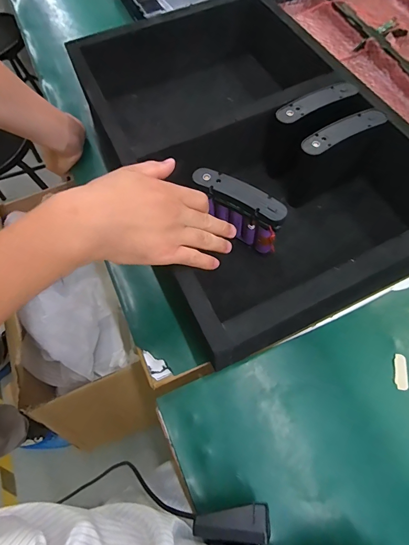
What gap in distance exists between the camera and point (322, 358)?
0.407m

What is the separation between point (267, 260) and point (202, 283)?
10.6 centimetres

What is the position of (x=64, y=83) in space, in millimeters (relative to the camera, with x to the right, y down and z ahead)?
(-288, -391, 671)

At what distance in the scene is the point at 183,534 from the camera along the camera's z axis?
319 millimetres

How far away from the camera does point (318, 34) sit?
69.2 cm

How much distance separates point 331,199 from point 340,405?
29.6cm

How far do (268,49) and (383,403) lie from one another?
1.959ft

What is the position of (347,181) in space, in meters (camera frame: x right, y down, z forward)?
(0.225, -0.144, 0.511)

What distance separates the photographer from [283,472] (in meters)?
0.362

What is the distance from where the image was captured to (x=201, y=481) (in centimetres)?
36.6

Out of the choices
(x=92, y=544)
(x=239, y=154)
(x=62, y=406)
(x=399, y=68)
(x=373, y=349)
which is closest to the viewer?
(x=92, y=544)

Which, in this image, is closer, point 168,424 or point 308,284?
point 308,284

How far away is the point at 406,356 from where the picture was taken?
1.329 feet

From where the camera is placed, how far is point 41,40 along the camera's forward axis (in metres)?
0.726

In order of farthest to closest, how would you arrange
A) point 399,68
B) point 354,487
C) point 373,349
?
point 399,68 → point 373,349 → point 354,487

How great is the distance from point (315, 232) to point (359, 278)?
16.6 cm

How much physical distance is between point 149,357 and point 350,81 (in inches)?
18.50

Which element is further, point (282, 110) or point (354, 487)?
point (282, 110)

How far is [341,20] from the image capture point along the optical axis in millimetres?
680

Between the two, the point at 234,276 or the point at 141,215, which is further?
the point at 234,276

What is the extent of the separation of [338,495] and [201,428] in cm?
16.3

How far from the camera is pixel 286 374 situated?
1.326 feet

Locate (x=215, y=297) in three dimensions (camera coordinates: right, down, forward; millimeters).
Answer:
(13, 31, 402)
